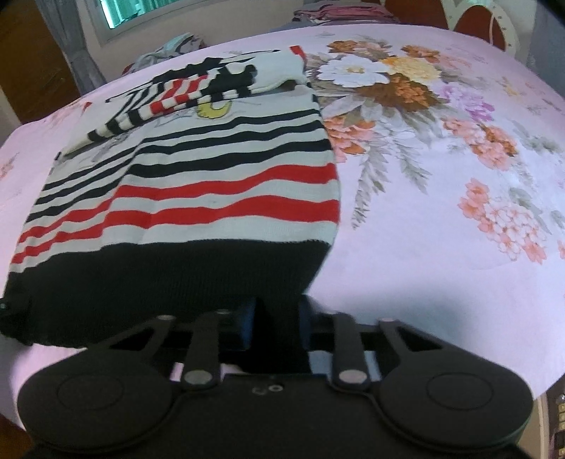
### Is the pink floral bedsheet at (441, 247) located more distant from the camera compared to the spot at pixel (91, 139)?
no

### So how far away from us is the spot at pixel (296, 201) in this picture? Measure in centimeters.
20.1 cm or so.

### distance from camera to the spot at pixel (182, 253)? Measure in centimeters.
Looks like 18.6 cm.

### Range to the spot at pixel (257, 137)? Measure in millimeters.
Depth: 263 mm.

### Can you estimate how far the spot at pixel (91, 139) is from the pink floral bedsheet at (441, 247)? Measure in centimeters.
It's about 48.3 cm.

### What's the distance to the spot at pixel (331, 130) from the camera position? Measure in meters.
Close to 0.255 m.

